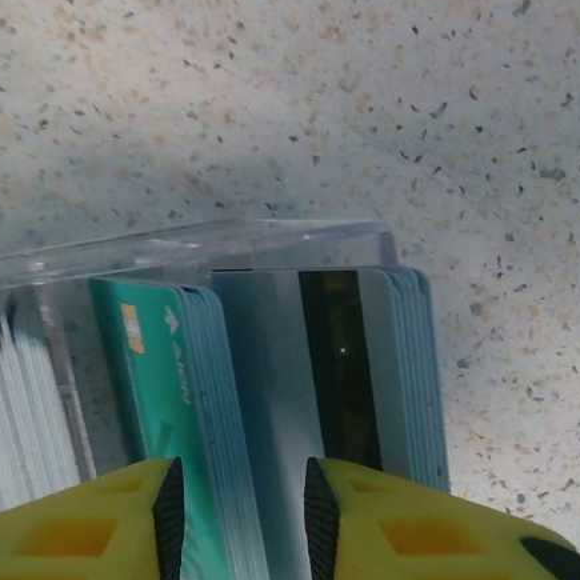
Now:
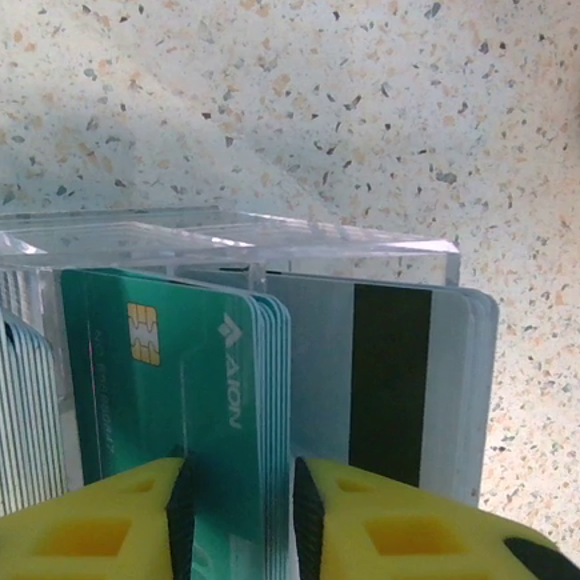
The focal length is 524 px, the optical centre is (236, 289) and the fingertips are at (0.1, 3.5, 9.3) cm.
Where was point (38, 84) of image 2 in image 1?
[151, 129]
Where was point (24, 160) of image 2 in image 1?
[142, 192]
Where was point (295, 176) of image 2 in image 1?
[383, 186]
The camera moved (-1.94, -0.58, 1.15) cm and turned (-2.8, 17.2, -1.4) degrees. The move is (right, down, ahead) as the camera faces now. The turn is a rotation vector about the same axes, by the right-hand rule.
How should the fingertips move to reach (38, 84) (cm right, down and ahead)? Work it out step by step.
Same point in image 1: (151, 129)
Lens distortion: small
Corrected for the turn = (151, 129) rotated by (2.8, -17.2, 1.4) degrees = (-23, 78)
Shift in x = -23 - 38 = -61 px
Pixels from centre = -23 - 236 = -259 px
Depth = (focal length * move right - pixels from centre * move ahead) / shift = (524 * (-1.94) - (-259) * 1.15) / (-61) = (-1016.56 - (-297.85)) / (-61) = -718.71 / (-61) = 11.8 cm
Right of the camera = (x - centre x) * depth / focal length = (38 - 236) * 11.8 / 524 = -4.5 cm
Down from the camera = (y - centre y) * depth / focal length = (84 - 289) * 11.8 / 524 = -4.6 cm
Offset = (right, down, depth) - fingertips = (-4.5, -4.6, 11.8) - (0.1, 3.5, 9.3) = (-4.6, -8.1, 2.5) cm
Between the fingers? no
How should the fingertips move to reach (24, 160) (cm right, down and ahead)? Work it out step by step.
Same point in image 1: (142, 192)
Lens distortion: small
Corrected for the turn = (142, 192) rotated by (2.8, -17.2, 1.4) degrees = (-34, 148)
Shift in x = -34 - 24 = -58 px
Pixels from centre = -34 - 236 = -270 px
Depth = (focal length * move right - pixels from centre * move ahead) / shift = (524 * (-1.94) - (-270) * 1.15) / (-58) = (-1016.56 - (-310.5)) / (-58) = -706.06 / (-58) = 12.2 cm
Right of the camera = (x - centre x) * depth / focal length = (24 - 236) * 12.2 / 524 = -4.9 cm
Down from the camera = (y - centre y) * depth / focal length = (160 - 289) * 12.2 / 524 = -3.0 cm
Offset = (right, down, depth) - fingertips = (-4.9, -3.0, 12.2) - (0.1, 3.5, 9.3) = (-5.0, -6.5, 2.9) cm
Between the fingers? no
